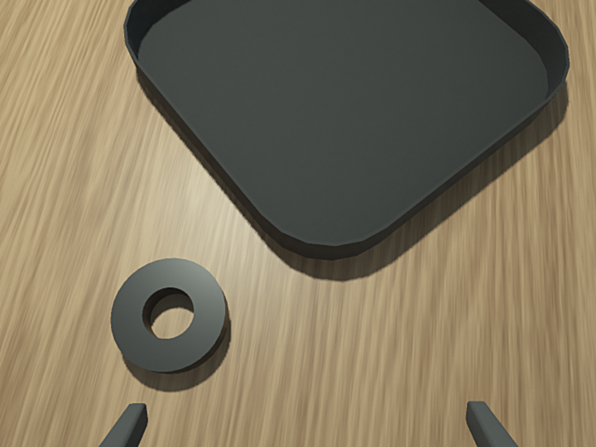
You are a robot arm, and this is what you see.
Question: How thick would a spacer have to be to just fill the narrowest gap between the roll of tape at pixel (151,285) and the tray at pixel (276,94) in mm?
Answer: 48

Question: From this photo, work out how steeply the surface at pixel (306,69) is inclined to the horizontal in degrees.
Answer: 0

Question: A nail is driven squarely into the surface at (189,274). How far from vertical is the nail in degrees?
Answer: 0

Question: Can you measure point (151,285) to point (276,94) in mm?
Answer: 174

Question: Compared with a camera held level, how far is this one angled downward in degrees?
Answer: 69

